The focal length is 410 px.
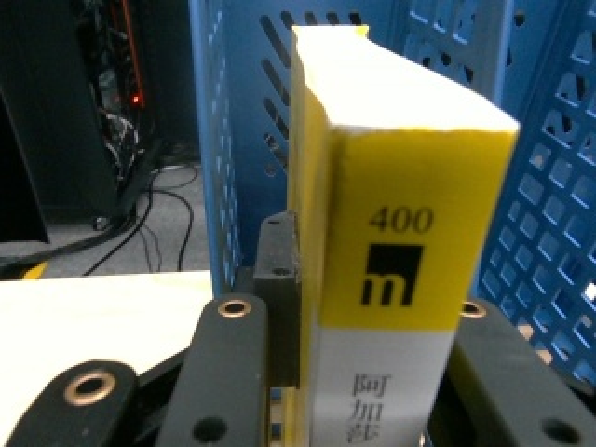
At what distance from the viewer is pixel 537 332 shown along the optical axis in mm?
224

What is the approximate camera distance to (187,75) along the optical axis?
1.64m

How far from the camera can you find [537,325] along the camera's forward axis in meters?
0.22

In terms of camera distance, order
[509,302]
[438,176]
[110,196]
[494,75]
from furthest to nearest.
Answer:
1. [110,196]
2. [509,302]
3. [494,75]
4. [438,176]

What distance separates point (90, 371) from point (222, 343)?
0.02 m

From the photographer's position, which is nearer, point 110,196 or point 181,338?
point 181,338

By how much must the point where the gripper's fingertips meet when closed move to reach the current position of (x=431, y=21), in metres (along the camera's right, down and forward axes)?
(0.045, -0.086, 0.044)

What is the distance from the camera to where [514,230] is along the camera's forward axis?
0.784 ft

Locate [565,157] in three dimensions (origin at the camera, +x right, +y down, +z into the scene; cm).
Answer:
(13.1, -3.2, 20.0)

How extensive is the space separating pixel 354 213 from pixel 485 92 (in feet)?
0.32

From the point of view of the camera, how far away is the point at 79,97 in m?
1.20

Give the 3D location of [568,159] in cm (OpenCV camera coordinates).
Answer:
(13.1, -3.1, 19.8)

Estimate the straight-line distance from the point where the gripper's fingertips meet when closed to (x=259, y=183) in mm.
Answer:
123

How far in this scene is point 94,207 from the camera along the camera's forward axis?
1.40 metres

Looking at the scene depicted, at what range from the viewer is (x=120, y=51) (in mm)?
1561

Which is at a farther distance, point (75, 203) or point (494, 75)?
point (75, 203)

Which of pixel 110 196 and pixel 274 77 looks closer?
pixel 274 77

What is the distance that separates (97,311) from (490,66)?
322 millimetres

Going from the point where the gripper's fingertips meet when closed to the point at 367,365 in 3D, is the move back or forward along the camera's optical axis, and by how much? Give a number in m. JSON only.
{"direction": "back", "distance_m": 0.056}

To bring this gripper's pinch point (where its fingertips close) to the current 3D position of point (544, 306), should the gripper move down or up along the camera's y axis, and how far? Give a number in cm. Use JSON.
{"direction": "down", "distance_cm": 3.6}

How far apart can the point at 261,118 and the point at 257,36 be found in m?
0.04

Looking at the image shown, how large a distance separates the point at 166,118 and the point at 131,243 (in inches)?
26.55

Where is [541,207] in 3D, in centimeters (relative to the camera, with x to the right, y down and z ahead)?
(12.9, -0.8, 21.7)

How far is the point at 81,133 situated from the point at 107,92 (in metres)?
0.30

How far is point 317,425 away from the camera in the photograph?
0.209ft

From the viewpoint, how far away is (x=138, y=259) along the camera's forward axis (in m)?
1.30

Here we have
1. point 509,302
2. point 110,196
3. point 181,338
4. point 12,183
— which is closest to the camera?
point 509,302
